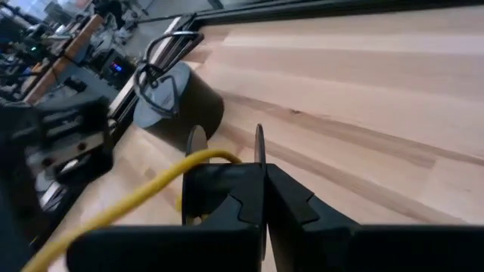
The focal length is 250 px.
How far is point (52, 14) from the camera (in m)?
3.19
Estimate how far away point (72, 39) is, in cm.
163.5
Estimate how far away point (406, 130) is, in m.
0.20
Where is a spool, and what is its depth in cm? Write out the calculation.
Position in the image: (195, 106)
Endpoints: (156, 136), (205, 83)
Size in the image = √((205 − 156)² + (136 − 83)²) = 72 px
Actual size ≈ 9.4 cm
Depth = focal length × actual size ÷ size in the image = 250 × 9.4 ÷ 72 = 32.6 cm
